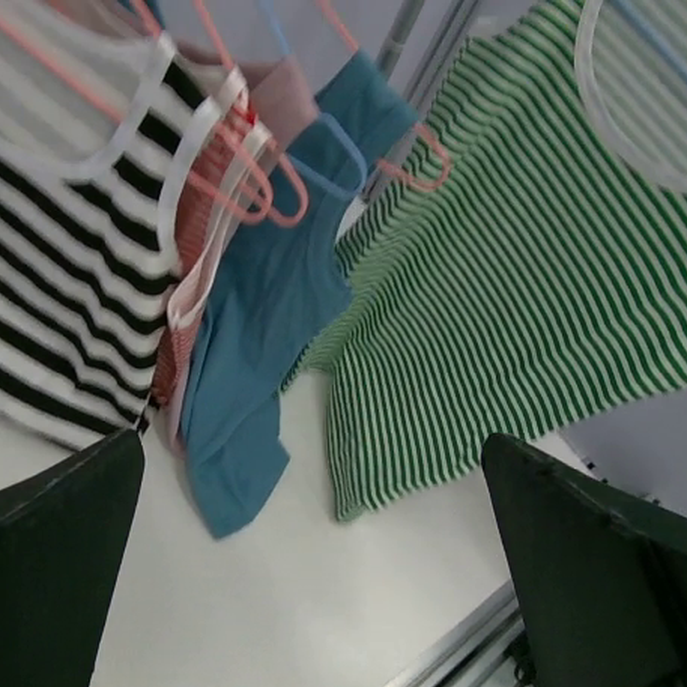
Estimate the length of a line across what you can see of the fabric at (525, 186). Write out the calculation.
Actual size ≈ 30.6 cm
Opposite edges: (470, 41), (610, 406)
Size in pixels = √((610 - 470)² + (406 - 41)²) = 391 px
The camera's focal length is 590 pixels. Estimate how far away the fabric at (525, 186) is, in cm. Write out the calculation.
Depth = focal length · actual size / size in pixels = 590 · 30.6 / 391 = 46.2 cm
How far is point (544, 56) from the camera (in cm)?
43.9
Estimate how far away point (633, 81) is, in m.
0.417
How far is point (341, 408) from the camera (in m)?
0.674
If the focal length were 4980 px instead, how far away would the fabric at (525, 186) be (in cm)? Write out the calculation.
Depth = focal length · actual size / size in pixels = 4980 · 30.6 / 391 = 389.7 cm
